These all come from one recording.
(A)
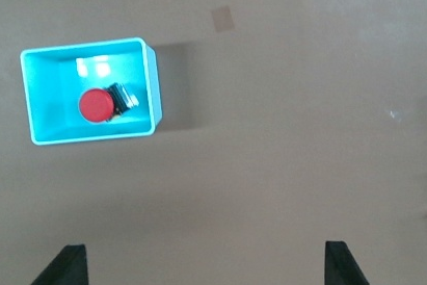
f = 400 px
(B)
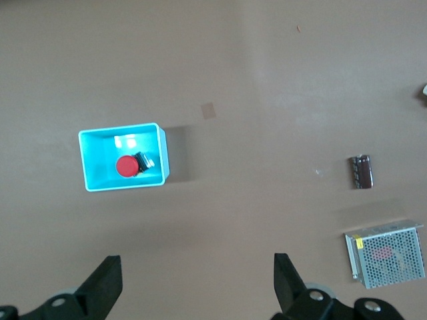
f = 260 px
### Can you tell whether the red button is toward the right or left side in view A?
left

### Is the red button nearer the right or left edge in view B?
left

